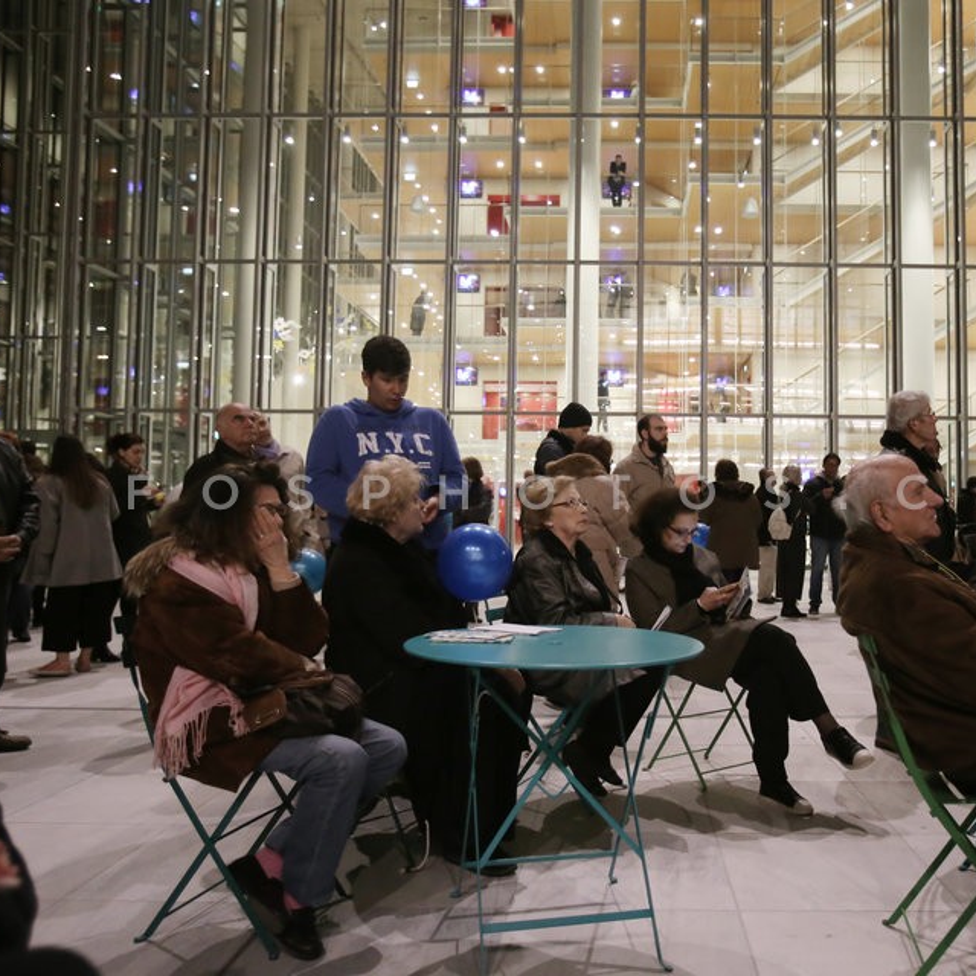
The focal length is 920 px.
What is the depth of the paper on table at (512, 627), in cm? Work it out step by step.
Opposite edges: (475, 625), (554, 632)
Real size ≈ 28.4 cm
Apparent size = √((554 − 475)² + (632 − 625)²) = 79 px
Distance from the camera = focal length × real size / apparent size = 920 × 28.4 / 79 = 330.7 cm
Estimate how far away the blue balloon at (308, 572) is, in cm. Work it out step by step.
Opposite edges: (314, 549), (314, 593)
Real size ≈ 23.0 cm
Apparent size = 593 − 549 = 44 px
Distance from the camera = focal length × real size / apparent size = 920 × 23.0 / 44 = 480.9 cm
